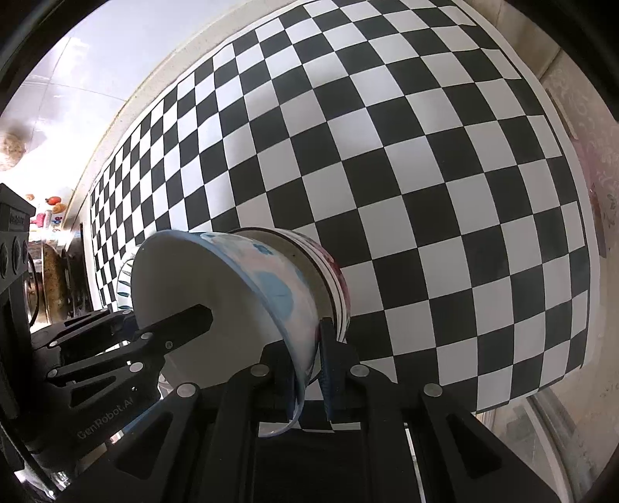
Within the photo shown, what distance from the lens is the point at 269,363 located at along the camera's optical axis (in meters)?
0.083

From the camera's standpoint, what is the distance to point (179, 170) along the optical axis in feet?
0.875

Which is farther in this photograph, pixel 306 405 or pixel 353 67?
pixel 306 405

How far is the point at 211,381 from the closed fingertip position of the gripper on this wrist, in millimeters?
90

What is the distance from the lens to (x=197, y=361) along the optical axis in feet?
0.502

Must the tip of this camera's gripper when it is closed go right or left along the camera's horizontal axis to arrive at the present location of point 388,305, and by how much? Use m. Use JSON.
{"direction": "right", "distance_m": 0.067}

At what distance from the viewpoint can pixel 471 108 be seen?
0.474ft

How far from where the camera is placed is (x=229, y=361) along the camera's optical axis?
16.0 cm

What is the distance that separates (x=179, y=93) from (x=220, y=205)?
0.223m

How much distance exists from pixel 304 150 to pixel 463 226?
156 millimetres

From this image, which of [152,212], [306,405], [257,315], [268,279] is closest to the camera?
[268,279]

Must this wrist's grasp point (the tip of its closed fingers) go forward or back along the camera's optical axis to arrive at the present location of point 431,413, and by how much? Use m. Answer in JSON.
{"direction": "back", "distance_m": 0.076}

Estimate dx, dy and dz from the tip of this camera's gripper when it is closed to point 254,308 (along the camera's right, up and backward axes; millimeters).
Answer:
(-40, 2, -39)

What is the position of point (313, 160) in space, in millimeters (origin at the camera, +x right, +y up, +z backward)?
(4, 92, -204)

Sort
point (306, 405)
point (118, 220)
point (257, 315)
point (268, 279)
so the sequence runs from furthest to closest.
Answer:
point (118, 220) > point (306, 405) > point (257, 315) > point (268, 279)

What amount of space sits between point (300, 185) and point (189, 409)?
0.195 metres

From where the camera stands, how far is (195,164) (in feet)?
0.837

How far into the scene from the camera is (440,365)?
180 mm

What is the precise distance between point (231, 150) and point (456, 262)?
249mm

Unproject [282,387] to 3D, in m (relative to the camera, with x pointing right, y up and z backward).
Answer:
(-0.009, -0.042, -0.072)

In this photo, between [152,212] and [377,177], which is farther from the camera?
[152,212]

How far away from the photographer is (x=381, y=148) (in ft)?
0.596

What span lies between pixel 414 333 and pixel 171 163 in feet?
1.165

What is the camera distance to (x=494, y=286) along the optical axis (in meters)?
0.158

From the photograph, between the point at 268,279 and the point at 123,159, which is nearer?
the point at 268,279

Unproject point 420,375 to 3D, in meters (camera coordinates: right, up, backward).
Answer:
(0.105, -0.106, -0.187)

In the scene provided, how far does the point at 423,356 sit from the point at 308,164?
204mm
